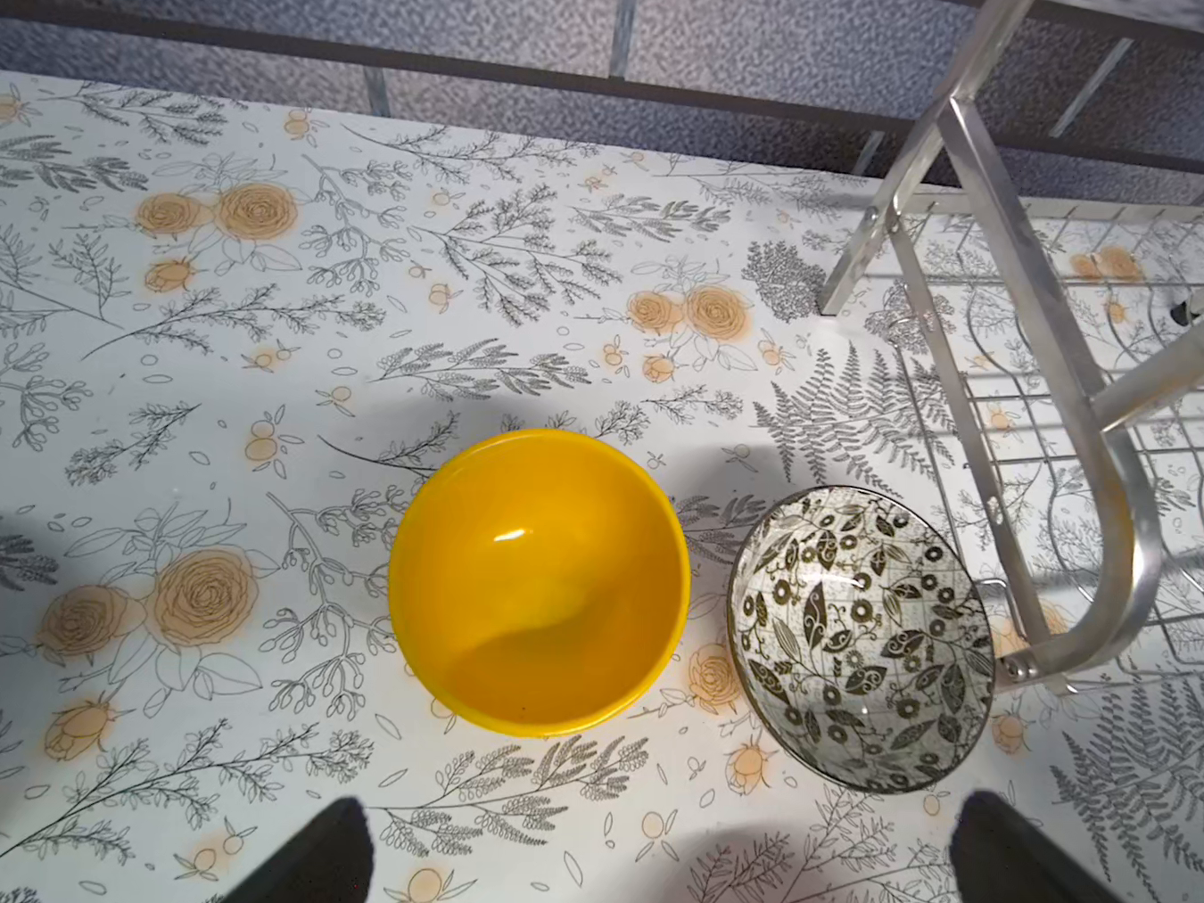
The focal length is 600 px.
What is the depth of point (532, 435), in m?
0.249
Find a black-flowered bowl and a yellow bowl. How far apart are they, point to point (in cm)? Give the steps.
Black-flowered bowl: at (859, 639), depth ≈ 29.4 cm
Yellow bowl: at (537, 579), depth ≈ 26.8 cm
Offset in the image plane ≈ 15.5 cm
Depth offset = 29.4 − 26.8 = 2.6 cm
Straight-line distance = √(offset in the image plane² + depth offset²) = √(15.5² + 2.6²) = 15.7 cm
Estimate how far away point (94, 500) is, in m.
0.256
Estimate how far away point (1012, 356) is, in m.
0.417
